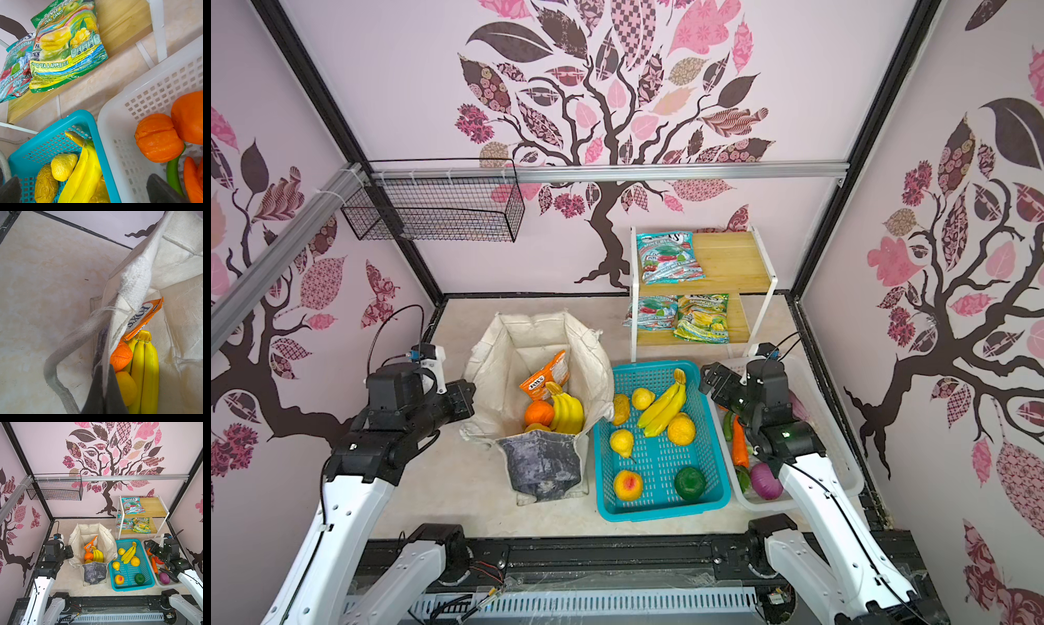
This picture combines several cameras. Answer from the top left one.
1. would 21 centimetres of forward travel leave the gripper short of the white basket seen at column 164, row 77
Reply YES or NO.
NO
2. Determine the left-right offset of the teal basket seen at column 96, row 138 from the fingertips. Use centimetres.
Right 2.1 centimetres
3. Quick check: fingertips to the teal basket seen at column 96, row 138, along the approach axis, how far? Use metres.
About 0.097 metres
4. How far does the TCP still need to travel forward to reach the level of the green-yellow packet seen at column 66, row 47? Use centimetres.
About 13.1 centimetres
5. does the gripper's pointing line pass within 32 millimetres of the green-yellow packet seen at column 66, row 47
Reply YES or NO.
NO
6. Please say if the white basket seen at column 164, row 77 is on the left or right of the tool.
Right
